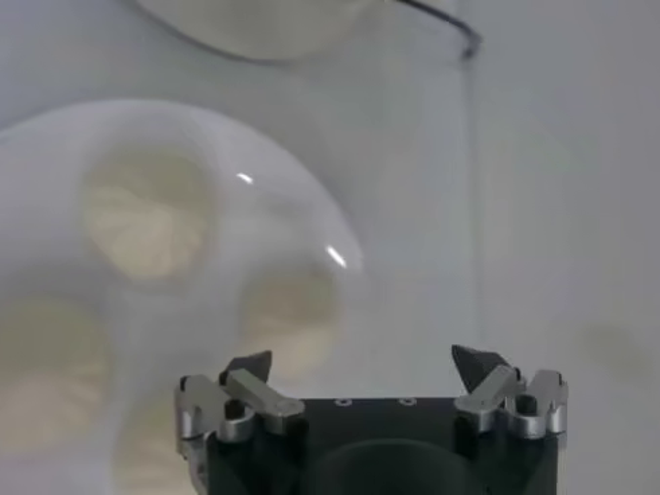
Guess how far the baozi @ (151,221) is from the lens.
about 31.2 cm

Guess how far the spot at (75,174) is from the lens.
about 28.0 cm

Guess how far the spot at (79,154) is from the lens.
about 27.9 cm

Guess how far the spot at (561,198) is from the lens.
about 46.4 cm

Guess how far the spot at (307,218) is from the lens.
about 38.2 cm

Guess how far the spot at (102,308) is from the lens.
about 28.3 cm

